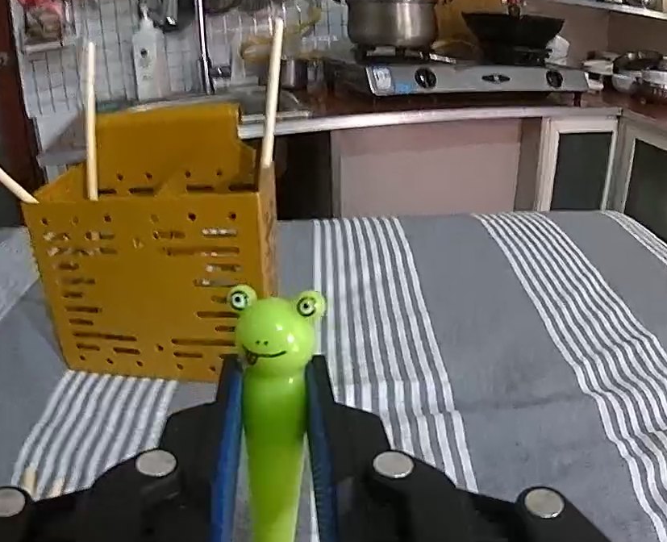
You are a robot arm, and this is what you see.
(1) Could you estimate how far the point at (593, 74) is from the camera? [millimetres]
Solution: Estimated at 1583 millimetres.
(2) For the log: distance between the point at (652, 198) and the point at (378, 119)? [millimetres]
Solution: Looks like 882 millimetres.
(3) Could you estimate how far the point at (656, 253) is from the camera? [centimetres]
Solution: That's 43.9 centimetres.
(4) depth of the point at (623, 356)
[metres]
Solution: Its depth is about 0.313 metres.
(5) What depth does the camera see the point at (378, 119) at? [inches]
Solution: It's 40.0 inches away.
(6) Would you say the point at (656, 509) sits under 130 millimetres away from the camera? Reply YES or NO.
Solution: NO
